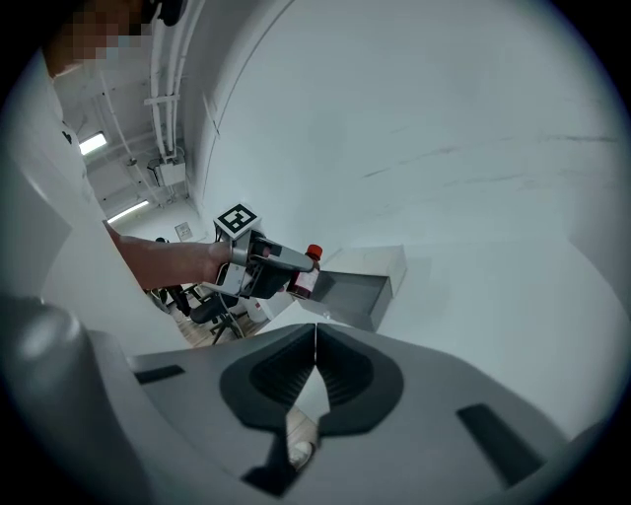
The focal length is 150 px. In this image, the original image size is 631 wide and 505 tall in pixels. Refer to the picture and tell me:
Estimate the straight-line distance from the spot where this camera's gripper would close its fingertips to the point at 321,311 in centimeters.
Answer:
25.0

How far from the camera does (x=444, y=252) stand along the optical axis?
0.372 meters

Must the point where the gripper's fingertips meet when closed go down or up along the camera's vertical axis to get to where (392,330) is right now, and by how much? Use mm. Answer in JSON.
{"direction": "down", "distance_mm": 98}

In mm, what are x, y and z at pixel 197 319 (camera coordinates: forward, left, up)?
(1152, 1158, -673)

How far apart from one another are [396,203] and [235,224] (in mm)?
491

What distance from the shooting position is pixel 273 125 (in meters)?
0.640

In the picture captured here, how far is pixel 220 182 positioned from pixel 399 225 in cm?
181.3

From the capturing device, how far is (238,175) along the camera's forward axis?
1.100 metres

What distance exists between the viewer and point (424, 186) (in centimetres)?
38.4

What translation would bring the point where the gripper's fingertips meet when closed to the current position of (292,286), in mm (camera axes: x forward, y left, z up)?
(140, 34, -9)

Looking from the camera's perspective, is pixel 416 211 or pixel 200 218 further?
pixel 200 218

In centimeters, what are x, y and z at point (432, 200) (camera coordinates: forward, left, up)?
(38.6, -36.0, 15.4)

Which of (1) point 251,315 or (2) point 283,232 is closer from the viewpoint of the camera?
(2) point 283,232

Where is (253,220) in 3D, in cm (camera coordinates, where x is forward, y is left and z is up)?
(23.4, 10.4, 4.9)

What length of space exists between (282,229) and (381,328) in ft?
2.872

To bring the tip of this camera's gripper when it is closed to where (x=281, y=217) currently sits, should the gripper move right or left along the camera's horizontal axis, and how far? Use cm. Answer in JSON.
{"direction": "left", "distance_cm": 22.3}

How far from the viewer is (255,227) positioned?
0.792 ft

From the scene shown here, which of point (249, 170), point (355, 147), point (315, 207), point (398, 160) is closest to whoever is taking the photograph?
point (398, 160)

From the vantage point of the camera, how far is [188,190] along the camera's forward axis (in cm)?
319.8

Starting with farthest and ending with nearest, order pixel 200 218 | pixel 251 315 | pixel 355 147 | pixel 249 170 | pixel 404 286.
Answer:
pixel 200 218
pixel 251 315
pixel 249 170
pixel 355 147
pixel 404 286

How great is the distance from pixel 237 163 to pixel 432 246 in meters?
1.389

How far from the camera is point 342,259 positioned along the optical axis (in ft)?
1.519

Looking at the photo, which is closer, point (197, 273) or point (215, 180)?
point (197, 273)

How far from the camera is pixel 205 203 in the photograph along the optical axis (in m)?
2.381

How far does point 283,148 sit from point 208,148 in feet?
4.738

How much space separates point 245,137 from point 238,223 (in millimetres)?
1020

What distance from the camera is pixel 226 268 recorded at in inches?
8.43
